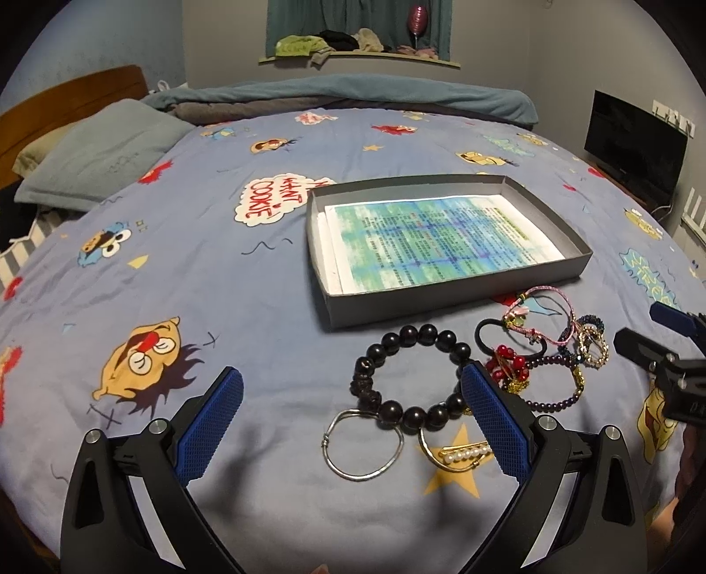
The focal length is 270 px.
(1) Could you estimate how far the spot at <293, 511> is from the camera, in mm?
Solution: 110 mm
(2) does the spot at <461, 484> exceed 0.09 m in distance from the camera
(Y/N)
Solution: Y
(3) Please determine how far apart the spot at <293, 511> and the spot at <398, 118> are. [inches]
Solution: 38.8 in
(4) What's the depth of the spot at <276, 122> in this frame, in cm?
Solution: 74.5 cm
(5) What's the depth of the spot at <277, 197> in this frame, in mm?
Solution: 358 mm
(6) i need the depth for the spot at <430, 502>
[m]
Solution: 0.114 m
